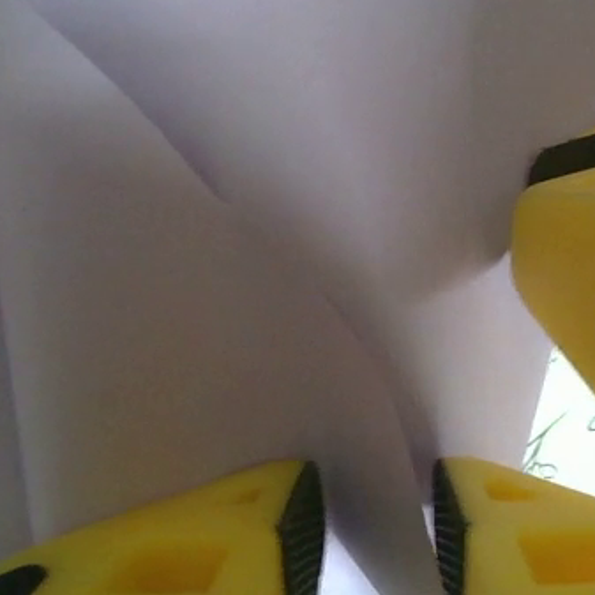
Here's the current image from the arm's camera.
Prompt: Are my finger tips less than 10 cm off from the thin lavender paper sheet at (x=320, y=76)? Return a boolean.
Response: true

